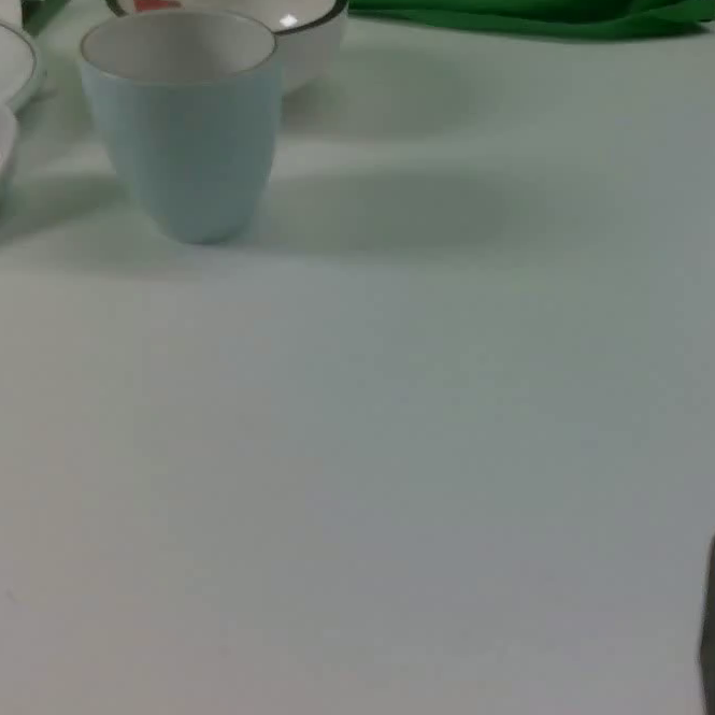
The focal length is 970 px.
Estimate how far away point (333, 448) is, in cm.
31.6
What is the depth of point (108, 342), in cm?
34.9
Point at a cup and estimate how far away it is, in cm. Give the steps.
Pixel: (179, 66)
Endpoints: (180, 9), (180, 240)
Apparent size = 240 − 9 = 231 px
Physical size ≈ 9.3 cm
Depth = focal length × physical size ÷ apparent size = 970 × 9.3 ÷ 231 = 39.1 cm
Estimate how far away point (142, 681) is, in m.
0.248
